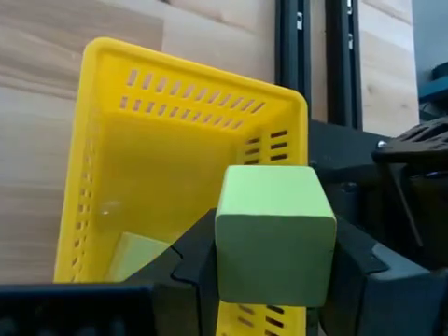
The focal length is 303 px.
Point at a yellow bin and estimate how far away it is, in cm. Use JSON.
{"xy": [117, 168], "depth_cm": 17.2}
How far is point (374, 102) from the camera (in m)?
0.29
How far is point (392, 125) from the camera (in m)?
0.30
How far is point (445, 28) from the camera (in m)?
2.25
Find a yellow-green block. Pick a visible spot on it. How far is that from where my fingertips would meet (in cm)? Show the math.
Where the fingertips would meet: pixel (264, 220), depth ≈ 10.9 cm
Yellow-green block: pixel (274, 246), depth ≈ 7.8 cm
Forward = object depth - fingertip depth = 7.8 - 10.9 = -3.1 cm
Right of the fingertips ≈ 0.0 cm
Down from the fingertips ≈ 0.2 cm
Distance = sqrt(forward^2 + right^2 + down^2) = sqrt((-3.1)^2 + 0.0^2 + 0.2^2) = 3.1 cm
